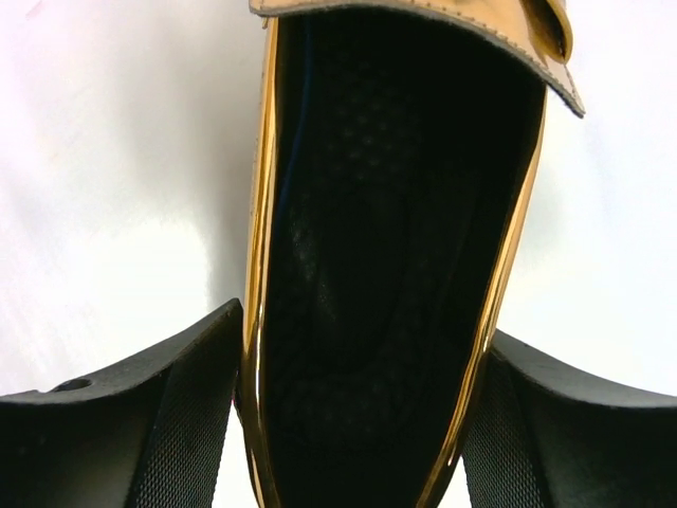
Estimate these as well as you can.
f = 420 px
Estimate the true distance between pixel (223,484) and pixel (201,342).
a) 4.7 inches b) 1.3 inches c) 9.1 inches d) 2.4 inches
a)

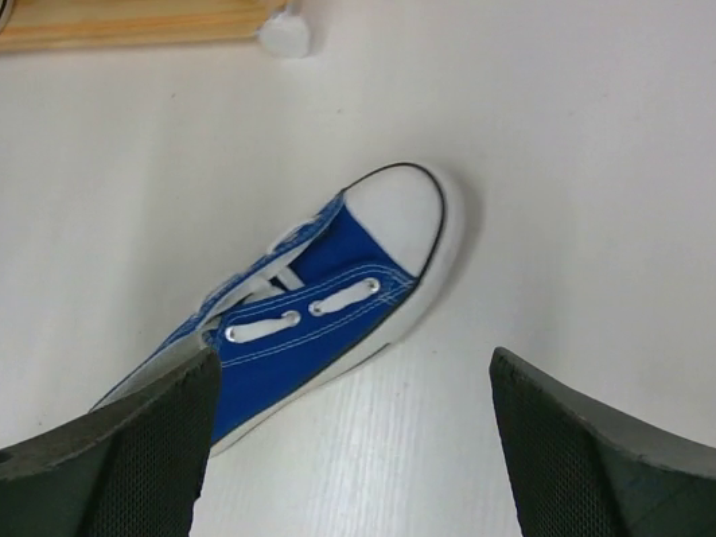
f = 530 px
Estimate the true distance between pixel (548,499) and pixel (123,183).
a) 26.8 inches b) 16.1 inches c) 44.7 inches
b)

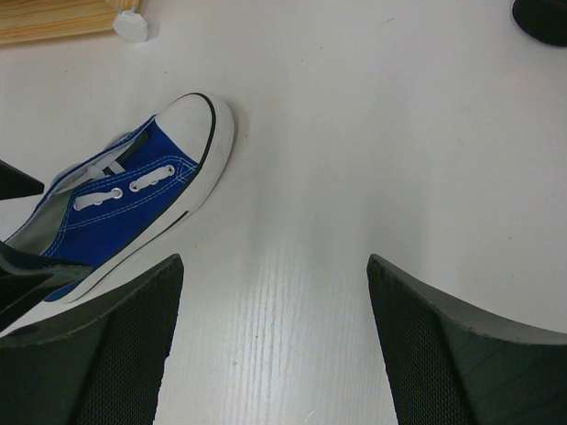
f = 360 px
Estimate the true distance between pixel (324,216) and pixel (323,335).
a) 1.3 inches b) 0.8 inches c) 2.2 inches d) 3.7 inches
d)

